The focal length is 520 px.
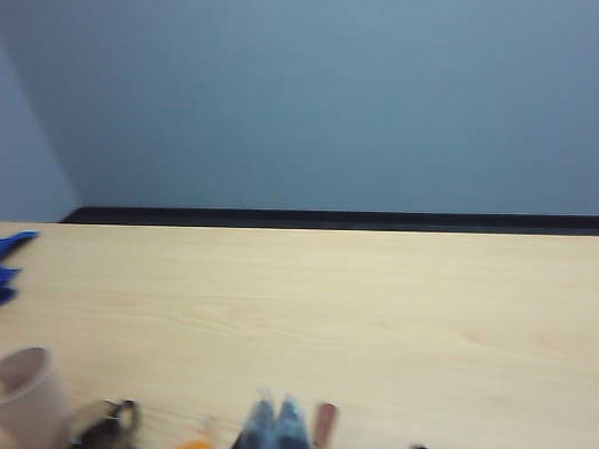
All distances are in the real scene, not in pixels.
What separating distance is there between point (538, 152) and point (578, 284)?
1.24 m

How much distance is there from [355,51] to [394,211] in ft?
2.15

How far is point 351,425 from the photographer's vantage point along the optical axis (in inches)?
19.54

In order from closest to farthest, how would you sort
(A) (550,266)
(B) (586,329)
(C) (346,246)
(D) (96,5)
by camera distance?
(B) (586,329) → (A) (550,266) → (C) (346,246) → (D) (96,5)

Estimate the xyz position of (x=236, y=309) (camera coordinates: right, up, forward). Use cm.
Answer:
(-8.0, -10.9, 68.2)

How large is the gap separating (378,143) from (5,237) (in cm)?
123.9

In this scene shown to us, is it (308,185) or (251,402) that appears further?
(308,185)

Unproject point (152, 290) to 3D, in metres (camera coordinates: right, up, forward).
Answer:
(-0.208, -0.094, 0.762)

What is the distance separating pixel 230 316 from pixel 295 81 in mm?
1287

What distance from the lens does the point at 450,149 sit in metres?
1.77

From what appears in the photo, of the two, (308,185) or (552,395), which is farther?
(308,185)

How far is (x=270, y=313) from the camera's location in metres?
0.66

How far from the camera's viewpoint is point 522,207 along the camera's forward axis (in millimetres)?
1831

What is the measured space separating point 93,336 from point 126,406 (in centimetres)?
20.3

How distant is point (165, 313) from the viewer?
707mm

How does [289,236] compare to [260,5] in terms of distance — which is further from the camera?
[260,5]

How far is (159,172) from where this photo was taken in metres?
2.34

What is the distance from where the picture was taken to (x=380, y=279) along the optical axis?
66.4 cm

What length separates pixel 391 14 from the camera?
155.0 cm

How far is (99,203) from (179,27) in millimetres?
1110

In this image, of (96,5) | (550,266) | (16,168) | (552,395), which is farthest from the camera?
(16,168)

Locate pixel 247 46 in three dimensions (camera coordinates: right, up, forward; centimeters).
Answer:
(-17.9, 60.8, 178.5)

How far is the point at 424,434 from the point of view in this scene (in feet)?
1.54
